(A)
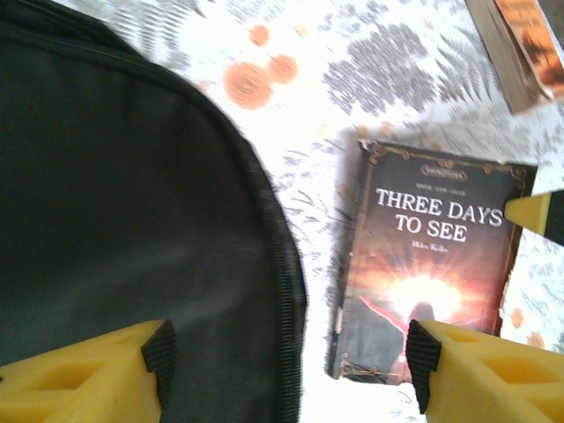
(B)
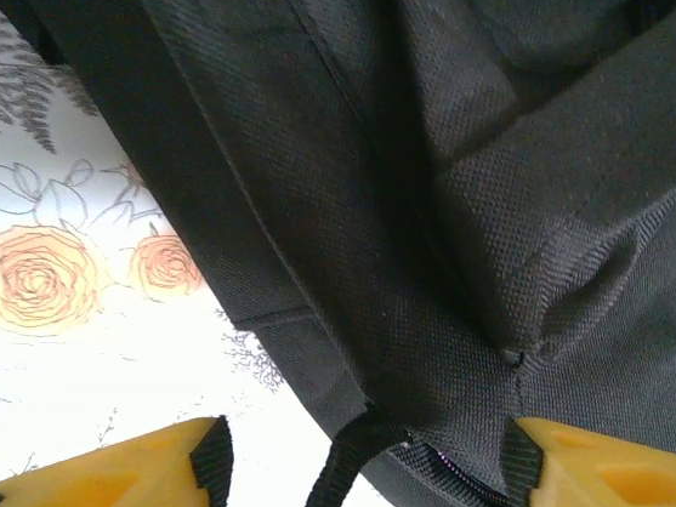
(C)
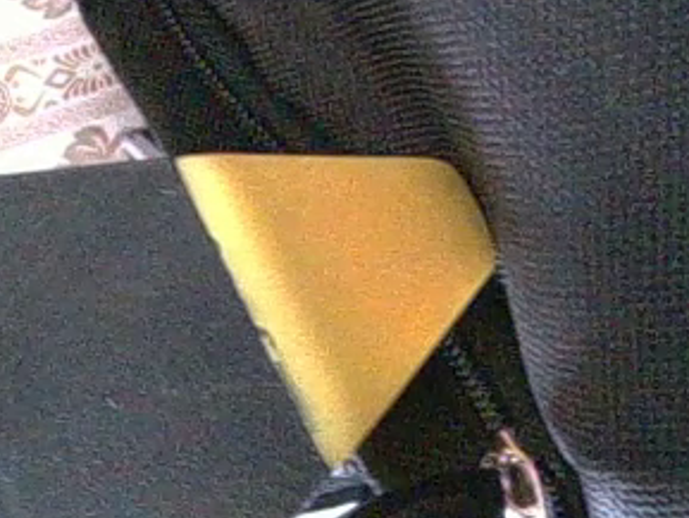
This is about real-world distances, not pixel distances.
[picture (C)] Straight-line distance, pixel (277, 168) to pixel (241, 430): 1.1 inches.
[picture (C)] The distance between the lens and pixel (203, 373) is 3.7 inches.
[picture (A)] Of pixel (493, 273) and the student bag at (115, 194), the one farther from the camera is pixel (493, 273).
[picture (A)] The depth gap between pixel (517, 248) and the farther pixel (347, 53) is 2.3 inches.
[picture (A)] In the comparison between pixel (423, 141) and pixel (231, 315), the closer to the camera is pixel (231, 315).
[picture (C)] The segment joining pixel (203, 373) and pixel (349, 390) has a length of 0.6 inches.
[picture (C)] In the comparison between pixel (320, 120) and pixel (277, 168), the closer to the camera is pixel (277, 168).
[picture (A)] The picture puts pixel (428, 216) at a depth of 11.9 inches.
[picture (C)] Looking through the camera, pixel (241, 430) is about 3.7 inches away.
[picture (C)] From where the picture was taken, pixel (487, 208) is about 4.2 inches away.
